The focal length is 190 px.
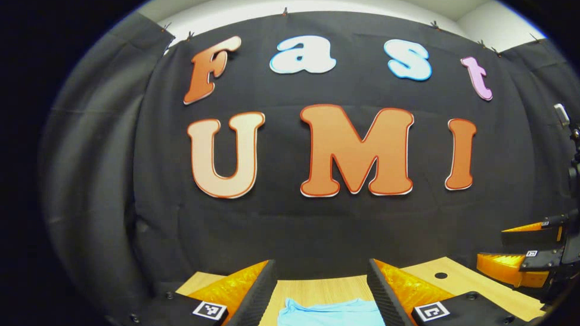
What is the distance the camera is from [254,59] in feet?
1.979

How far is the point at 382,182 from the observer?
512mm

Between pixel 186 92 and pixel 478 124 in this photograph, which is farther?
pixel 186 92

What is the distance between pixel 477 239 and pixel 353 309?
2.074 feet

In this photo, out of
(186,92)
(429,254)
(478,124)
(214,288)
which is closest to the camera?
(214,288)

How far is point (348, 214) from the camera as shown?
0.543 meters

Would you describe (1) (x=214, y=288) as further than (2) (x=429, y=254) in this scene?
No

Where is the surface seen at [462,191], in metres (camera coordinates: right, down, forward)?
(0.605, 0.097, 0.462)

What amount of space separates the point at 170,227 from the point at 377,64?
1.041 m

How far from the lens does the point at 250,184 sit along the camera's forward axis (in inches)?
23.39

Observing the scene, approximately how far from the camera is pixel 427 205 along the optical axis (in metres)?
0.493

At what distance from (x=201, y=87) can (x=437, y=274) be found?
4.057ft

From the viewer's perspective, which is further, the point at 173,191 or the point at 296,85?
the point at 173,191

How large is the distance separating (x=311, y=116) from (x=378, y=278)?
0.523m

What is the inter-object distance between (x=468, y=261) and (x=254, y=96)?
1.177 m

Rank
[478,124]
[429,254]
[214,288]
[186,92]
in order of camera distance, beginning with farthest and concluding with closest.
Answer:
[186,92]
[429,254]
[478,124]
[214,288]

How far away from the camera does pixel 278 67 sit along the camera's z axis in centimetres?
58.3

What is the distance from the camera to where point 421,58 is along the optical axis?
1.576 feet

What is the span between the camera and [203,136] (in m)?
0.637

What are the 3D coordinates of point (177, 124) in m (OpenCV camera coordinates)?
(-0.472, -0.187, 0.680)

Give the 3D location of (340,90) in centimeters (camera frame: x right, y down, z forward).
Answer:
(14.7, -25.8, 54.0)

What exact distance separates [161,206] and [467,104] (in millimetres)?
1276

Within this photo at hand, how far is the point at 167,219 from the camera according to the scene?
646mm
